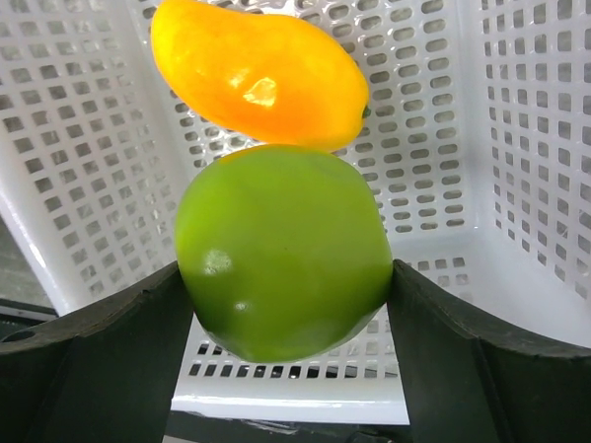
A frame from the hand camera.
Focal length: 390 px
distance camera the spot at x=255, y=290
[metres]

Roughly 0.112 metres

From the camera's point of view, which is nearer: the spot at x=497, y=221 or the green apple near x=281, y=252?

The green apple near x=281, y=252

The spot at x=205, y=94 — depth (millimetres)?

Roughly 191 millimetres

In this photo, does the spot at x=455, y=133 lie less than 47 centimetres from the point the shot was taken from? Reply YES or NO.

YES

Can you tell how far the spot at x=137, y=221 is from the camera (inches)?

Roughly 9.6 inches

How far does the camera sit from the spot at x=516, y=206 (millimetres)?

Roughly 190 millimetres

